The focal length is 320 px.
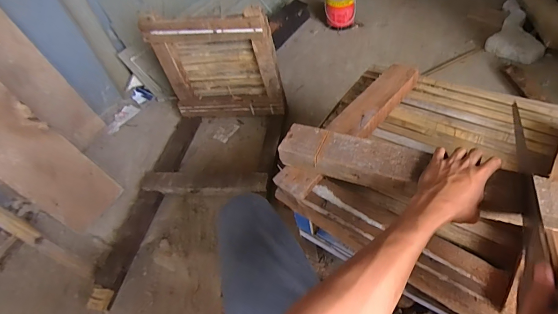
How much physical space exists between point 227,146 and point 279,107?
0.244 metres

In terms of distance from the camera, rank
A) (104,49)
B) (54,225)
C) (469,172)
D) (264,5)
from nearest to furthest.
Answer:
(469,172)
(54,225)
(104,49)
(264,5)

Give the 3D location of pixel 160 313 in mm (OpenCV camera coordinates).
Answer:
(-302, 405, 900)

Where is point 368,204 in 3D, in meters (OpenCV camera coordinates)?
(0.143, 0.075, 0.502)

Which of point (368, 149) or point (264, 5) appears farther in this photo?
point (264, 5)

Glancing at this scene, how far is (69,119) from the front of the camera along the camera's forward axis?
1243mm

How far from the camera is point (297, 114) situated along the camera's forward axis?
4.122 ft

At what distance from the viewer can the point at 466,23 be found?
1462 mm

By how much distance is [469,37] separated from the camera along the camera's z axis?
1.401 meters

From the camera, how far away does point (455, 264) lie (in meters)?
0.409

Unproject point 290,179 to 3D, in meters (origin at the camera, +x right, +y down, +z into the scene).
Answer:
(0.022, 0.036, 0.526)

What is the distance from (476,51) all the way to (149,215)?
146.8cm

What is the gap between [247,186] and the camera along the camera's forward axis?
101.6 cm

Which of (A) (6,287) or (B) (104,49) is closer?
(A) (6,287)

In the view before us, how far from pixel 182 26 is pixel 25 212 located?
83.1 centimetres

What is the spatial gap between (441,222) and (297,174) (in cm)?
23.9

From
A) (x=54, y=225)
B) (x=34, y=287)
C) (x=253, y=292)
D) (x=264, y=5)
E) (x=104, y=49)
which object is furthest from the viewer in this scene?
(x=264, y=5)

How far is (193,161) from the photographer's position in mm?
1205

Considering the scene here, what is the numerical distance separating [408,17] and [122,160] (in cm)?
148.7

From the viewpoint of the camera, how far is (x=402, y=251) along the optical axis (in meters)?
0.325

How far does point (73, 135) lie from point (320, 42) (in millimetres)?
1118

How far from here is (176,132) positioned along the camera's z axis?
4.178 ft

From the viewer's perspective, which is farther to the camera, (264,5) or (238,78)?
(264,5)
